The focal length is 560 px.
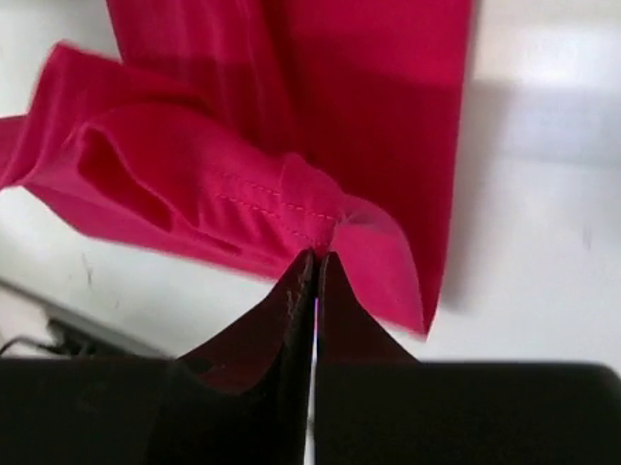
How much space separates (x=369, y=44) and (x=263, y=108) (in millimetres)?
56

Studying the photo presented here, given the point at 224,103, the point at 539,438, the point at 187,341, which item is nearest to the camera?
the point at 539,438

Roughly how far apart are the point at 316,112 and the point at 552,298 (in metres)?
0.123

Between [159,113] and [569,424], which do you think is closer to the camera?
[569,424]

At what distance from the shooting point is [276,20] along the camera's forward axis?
0.217 m

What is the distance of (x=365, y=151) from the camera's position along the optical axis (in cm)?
22.4

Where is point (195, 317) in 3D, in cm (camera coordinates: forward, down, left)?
(42.4, 6.3, 8.5)

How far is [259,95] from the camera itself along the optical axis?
9.16 inches

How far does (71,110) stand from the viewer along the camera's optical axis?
201 millimetres

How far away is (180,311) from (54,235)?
152 mm

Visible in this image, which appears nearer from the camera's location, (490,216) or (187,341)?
(490,216)

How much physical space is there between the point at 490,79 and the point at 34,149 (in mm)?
169

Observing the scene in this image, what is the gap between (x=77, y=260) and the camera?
19.64 inches

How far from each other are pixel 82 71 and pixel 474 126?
0.470 feet

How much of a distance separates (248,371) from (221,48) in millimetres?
188

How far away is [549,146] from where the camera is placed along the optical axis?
0.186m

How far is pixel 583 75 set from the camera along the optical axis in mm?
166

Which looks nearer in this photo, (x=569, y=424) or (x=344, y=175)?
(x=569, y=424)

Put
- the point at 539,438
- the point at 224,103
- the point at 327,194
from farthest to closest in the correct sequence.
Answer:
1. the point at 224,103
2. the point at 327,194
3. the point at 539,438

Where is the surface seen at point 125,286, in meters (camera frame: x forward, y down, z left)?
(0.469, 0.044, 0.152)

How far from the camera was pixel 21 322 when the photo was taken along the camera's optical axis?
697 millimetres

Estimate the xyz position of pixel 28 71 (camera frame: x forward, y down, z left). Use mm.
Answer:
(365, -106, 185)

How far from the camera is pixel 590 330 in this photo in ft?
0.721
